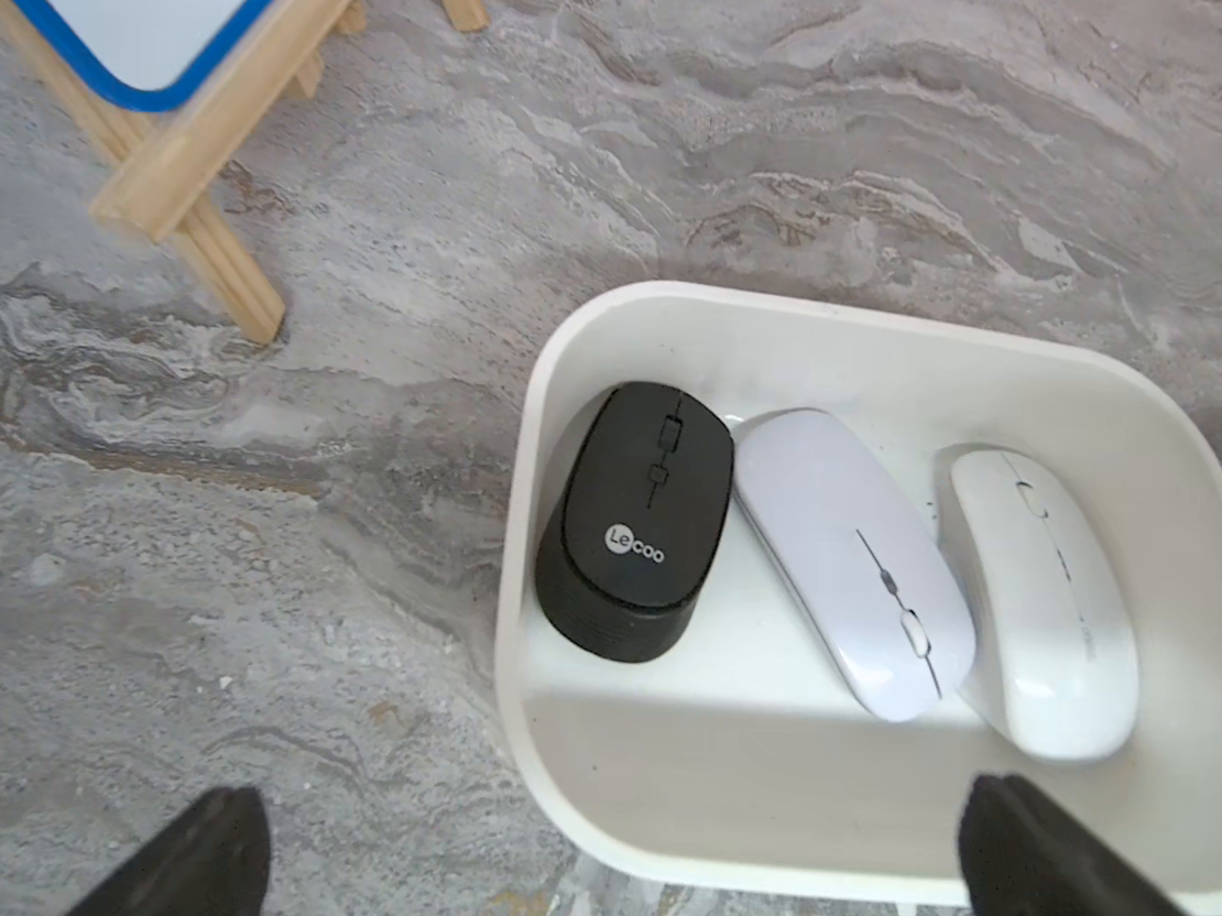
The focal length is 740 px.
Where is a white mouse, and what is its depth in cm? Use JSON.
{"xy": [1056, 672], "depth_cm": 25.2}
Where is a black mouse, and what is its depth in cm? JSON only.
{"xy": [630, 534], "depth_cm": 24.5}
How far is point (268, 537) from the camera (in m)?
0.259
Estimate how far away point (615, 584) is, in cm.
23.9
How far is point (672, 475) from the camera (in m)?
0.258
